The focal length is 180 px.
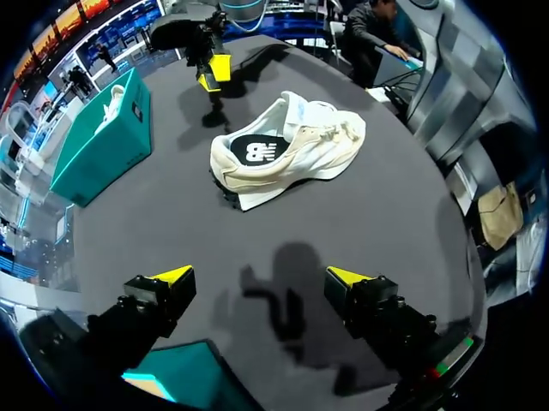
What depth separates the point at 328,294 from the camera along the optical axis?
96 mm

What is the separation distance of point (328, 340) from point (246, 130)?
1.099ft

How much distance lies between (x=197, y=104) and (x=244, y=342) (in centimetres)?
53.5

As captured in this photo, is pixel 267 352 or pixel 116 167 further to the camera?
pixel 116 167

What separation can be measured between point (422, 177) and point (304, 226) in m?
0.300

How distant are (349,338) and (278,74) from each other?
64.5 cm

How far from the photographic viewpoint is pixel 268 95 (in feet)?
1.301

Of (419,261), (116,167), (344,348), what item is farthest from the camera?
(116,167)

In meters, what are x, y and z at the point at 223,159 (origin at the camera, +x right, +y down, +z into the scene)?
(-0.053, -0.052, 0.201)

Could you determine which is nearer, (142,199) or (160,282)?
(160,282)

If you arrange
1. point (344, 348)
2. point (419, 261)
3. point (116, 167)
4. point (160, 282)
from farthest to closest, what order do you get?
1. point (116, 167)
2. point (419, 261)
3. point (344, 348)
4. point (160, 282)

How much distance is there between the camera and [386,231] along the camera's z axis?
0.262 metres

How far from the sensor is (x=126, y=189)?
323mm

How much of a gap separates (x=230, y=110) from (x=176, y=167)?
185 millimetres

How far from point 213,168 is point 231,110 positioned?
23.6cm

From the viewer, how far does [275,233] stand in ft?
0.902

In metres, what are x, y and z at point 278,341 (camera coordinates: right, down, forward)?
(0.014, 0.203, 0.214)

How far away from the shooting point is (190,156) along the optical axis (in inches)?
13.35

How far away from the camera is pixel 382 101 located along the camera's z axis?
0.699 metres

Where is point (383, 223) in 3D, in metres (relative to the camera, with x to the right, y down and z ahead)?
(0.196, 0.032, 0.267)

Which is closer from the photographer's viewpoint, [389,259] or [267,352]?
[267,352]

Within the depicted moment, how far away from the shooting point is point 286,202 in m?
0.292

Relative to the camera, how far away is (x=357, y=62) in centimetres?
106.6
